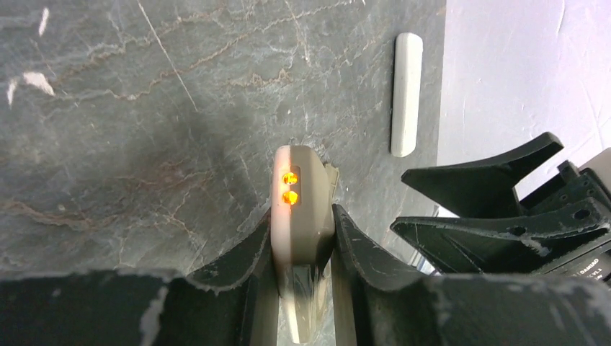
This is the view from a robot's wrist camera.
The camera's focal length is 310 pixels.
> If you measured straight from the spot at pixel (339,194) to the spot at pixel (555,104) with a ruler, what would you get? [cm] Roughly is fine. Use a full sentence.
As the crow flies, the spot at pixel (339,194) to the spot at pixel (555,104) is 48 centimetres.
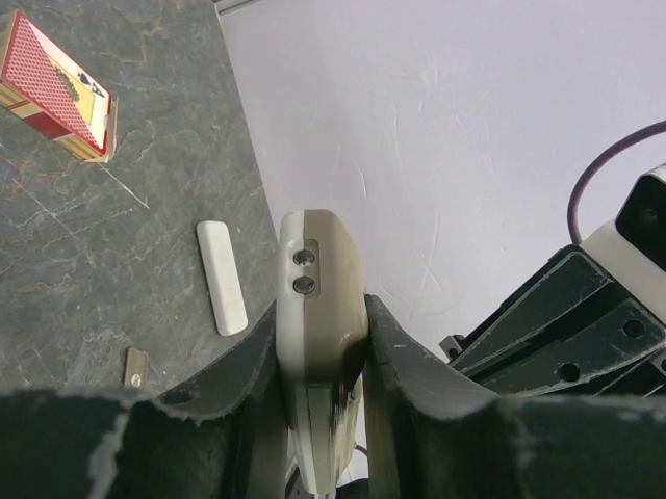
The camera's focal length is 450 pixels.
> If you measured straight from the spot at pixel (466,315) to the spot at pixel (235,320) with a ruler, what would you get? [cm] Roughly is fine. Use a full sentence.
As the crow flies, the spot at pixel (466,315) to the spot at pixel (235,320) is 43 centimetres.
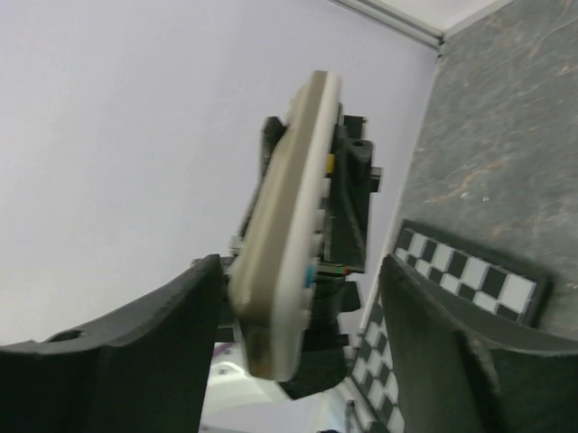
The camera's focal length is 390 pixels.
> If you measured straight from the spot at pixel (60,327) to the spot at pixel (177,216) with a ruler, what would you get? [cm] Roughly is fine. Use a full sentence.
As the crow flies, the spot at pixel (60,327) to the spot at pixel (177,216) is 29 centimetres.
